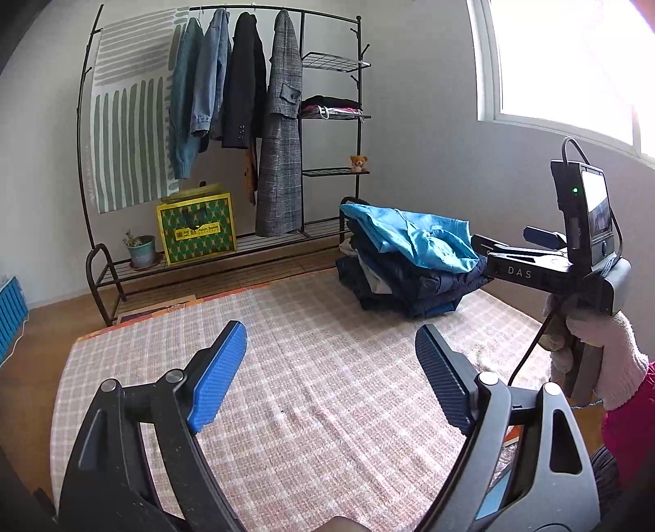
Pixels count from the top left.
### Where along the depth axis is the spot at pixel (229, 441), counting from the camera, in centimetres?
28.5cm, roughly.

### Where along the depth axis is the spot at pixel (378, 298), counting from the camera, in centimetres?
57.1cm, roughly.

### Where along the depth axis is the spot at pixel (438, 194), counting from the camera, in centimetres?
133.2cm, roughly.

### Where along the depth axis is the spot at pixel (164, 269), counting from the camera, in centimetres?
96.5cm, roughly.

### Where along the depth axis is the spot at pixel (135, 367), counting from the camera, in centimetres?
39.6cm, roughly.

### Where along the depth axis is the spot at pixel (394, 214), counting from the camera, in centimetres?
68.8cm, roughly.

